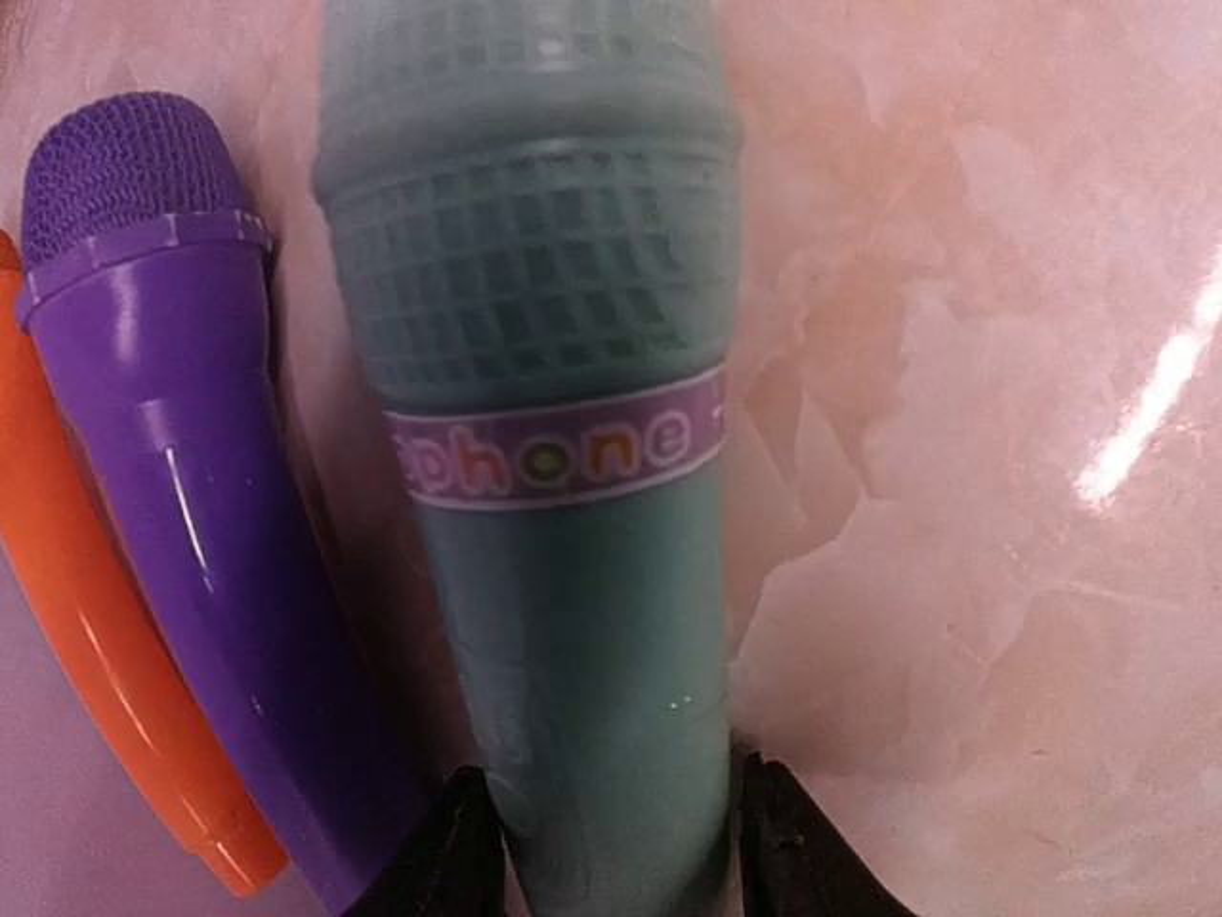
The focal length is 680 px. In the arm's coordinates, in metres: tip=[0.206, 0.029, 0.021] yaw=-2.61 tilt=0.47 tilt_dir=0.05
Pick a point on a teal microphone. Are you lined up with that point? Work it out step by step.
Teal microphone: pixel (527, 163)
Spot straight below the gripper: (621, 793)
Offset right in the picture ≈ 0.002 m
Offset up in the picture ≈ 0.084 m
Picture right, in the arm's axes = (cos(yaw), sin(yaw)) = (cos(-2.61), sin(-2.61)) = (-0.862, -0.507)
Picture up, in the arm's axes = (-sin(yaw), cos(yaw)) = (0.507, -0.862)
Move = offset right × picture right + offset up × picture up = 0.002 × (-0.862, -0.507) + 0.084 × (0.507, -0.862) = (0.041, -0.073) m
Target = tip + move = (0.206, 0.029) + (0.041, -0.073) = (0.247, -0.044) m
Length of the move = √(0.041² + (-0.073)²) = 0.084 m
Lined up (within 0.02 m)? 0.084 ≥ 0.02, so no
